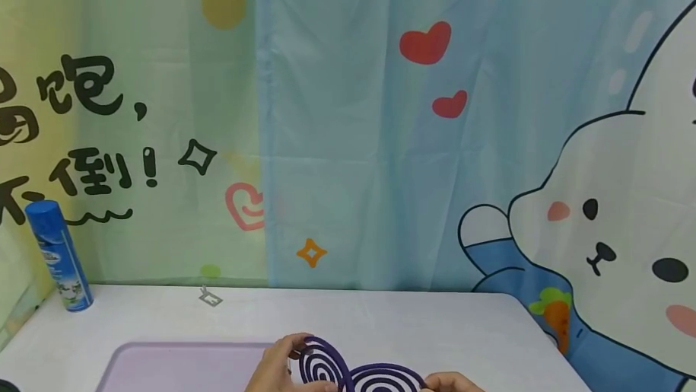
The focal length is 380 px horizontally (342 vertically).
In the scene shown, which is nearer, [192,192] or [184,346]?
[184,346]

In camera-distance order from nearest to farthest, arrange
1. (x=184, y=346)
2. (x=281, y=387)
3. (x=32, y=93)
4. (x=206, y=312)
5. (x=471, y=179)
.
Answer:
1. (x=281, y=387)
2. (x=32, y=93)
3. (x=184, y=346)
4. (x=206, y=312)
5. (x=471, y=179)

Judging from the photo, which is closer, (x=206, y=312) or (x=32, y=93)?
(x=32, y=93)

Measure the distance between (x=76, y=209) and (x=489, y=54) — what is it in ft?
2.551

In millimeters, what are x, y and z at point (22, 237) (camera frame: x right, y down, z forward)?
(-557, 76, 557)

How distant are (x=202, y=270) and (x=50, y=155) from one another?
377mm

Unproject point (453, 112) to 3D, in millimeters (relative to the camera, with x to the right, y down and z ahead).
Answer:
(171, -154, 684)

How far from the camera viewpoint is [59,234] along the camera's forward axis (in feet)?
1.839

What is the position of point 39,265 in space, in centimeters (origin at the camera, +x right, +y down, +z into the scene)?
(-57.7, 14.2, 61.1)

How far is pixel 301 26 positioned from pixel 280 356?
50.9cm

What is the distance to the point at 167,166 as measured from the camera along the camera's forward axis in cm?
63.7

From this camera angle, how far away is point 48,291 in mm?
650

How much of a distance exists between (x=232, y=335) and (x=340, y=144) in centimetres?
42.4

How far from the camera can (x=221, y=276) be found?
777 mm

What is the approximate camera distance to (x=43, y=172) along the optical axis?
55.9 cm

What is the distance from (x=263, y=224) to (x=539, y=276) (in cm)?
54.8

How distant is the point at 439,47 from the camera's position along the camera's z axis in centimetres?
63.0

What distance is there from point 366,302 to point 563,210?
1.289ft

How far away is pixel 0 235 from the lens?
0.517 meters

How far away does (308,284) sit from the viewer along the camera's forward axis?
80.8 cm

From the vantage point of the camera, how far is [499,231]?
2.578 ft

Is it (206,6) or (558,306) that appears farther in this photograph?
(558,306)

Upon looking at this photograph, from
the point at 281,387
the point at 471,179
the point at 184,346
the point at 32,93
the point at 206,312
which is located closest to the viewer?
the point at 281,387
